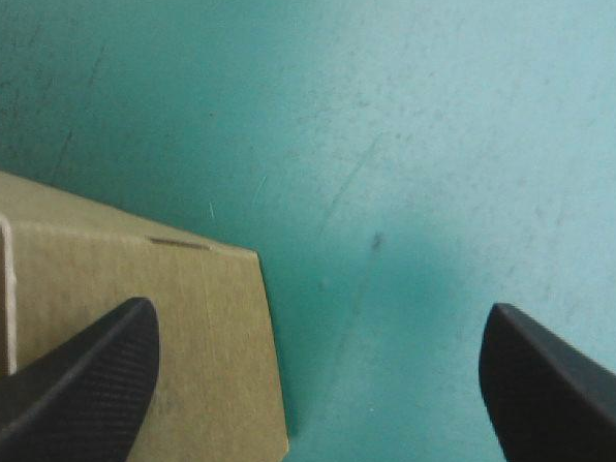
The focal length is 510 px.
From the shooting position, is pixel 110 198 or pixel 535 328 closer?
pixel 535 328

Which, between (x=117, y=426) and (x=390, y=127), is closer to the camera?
(x=117, y=426)

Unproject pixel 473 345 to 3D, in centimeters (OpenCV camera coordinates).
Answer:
(8.5, 5.8, 26.5)

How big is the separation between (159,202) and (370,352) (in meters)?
0.146

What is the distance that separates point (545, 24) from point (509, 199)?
93 mm

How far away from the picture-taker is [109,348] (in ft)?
0.319

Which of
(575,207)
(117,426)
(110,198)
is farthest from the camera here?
(110,198)

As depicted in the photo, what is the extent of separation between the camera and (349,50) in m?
0.279

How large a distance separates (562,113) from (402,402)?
0.170 meters

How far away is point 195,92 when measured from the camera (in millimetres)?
295

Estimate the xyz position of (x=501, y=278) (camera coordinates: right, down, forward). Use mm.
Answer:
(99, 24, 262)

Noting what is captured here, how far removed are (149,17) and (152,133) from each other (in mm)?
70

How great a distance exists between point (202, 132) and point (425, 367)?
0.178 meters

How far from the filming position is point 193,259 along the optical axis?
19.2cm

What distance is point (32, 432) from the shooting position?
0.073 metres

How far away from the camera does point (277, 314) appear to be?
0.285 meters

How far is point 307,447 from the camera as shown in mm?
282

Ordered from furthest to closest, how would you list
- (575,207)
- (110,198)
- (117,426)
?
(110,198)
(575,207)
(117,426)

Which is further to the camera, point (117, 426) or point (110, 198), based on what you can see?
point (110, 198)

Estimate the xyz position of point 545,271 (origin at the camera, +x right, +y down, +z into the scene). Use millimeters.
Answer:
(119, 20, 258)

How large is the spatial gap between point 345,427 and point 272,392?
0.046m

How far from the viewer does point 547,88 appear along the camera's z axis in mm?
259

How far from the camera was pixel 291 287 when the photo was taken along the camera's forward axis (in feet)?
0.930
